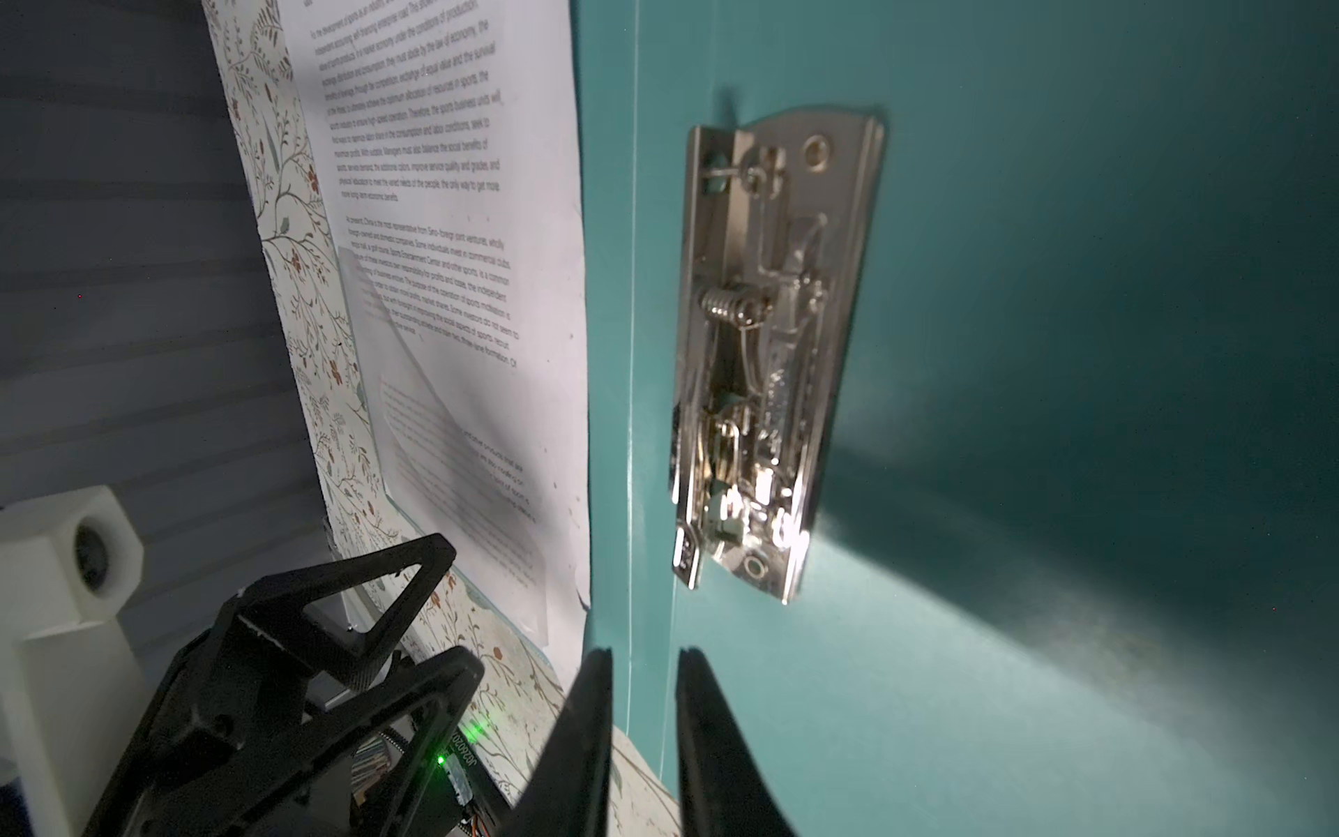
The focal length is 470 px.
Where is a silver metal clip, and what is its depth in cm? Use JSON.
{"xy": [783, 181], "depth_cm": 8.8}
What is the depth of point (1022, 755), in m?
0.088
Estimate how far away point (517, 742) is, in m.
0.289
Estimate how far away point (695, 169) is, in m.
0.092
